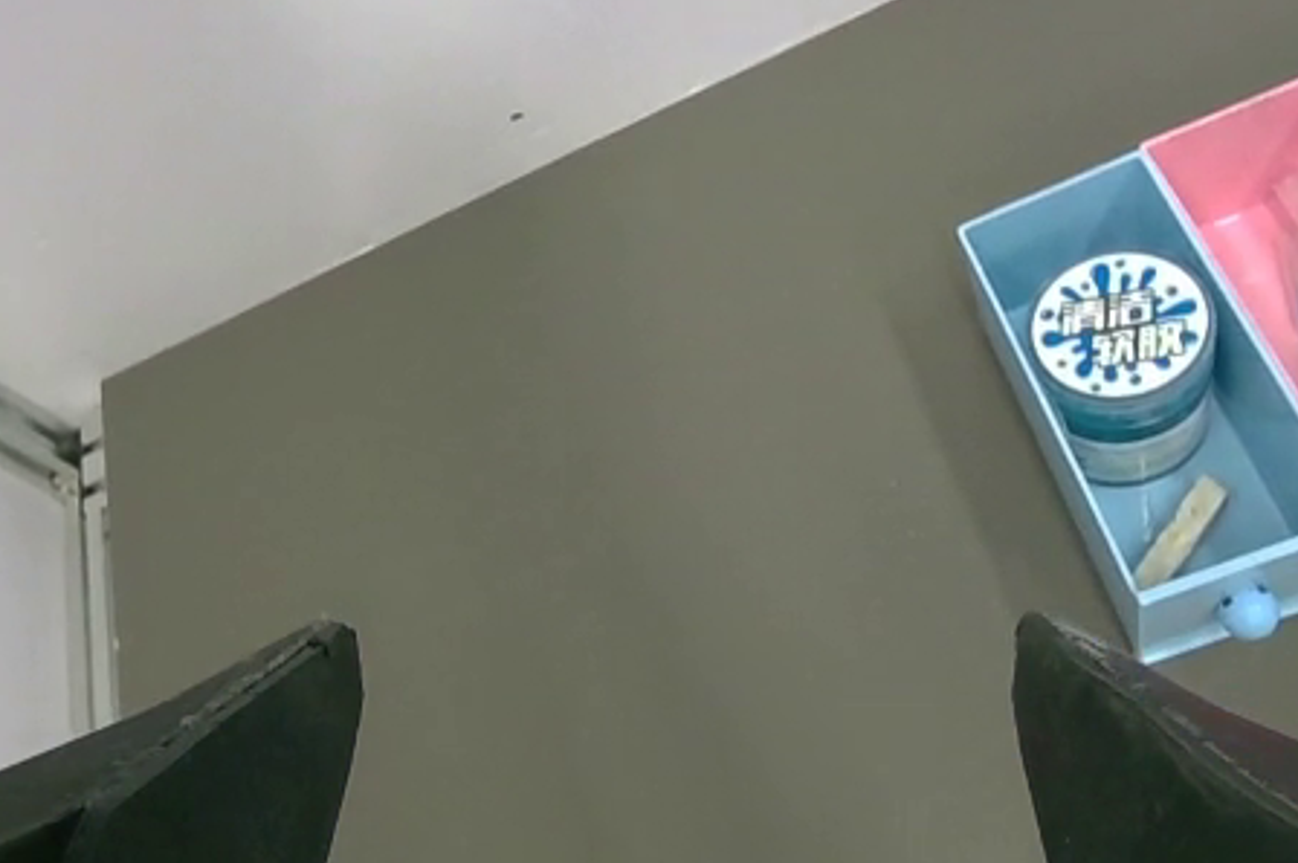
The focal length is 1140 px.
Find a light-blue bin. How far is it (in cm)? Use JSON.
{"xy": [1290, 569], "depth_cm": 36.4}
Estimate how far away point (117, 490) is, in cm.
62.2
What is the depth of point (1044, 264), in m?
0.462
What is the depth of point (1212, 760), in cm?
9.4
